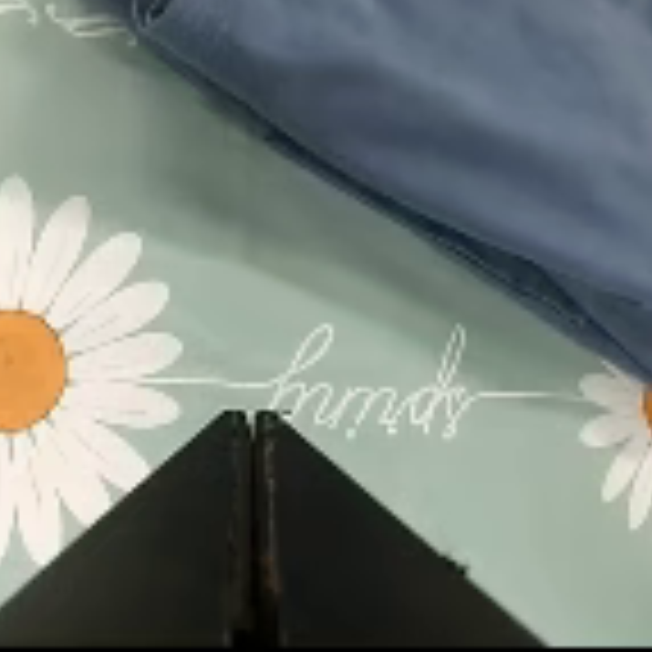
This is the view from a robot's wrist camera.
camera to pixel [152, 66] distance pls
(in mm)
366 millimetres
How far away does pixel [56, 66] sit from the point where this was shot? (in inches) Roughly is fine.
14 inches
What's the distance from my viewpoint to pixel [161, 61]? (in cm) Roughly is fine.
37 centimetres
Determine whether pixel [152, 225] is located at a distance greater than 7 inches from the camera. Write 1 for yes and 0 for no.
1
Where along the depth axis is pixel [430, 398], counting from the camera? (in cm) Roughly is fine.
43 centimetres
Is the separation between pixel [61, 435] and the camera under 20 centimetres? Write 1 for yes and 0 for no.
0
